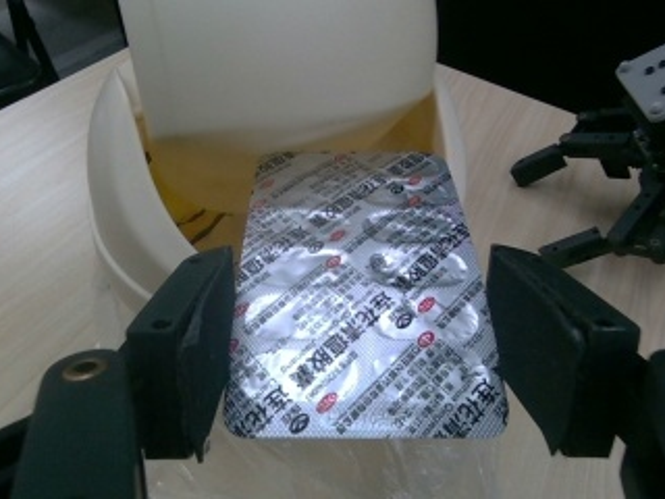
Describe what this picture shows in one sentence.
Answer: A black gripper holds a silver blister pack printed with Chinese text in front of the opening of a cream bin on a light wood-look surface.
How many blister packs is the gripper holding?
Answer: The gripper is holding one blister pack.
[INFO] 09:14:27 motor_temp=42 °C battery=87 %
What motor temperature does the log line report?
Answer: The log line reports a motor temperature of 42 °C.
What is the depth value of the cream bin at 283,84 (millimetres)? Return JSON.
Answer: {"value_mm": 114}
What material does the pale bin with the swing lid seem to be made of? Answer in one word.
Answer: Plastic
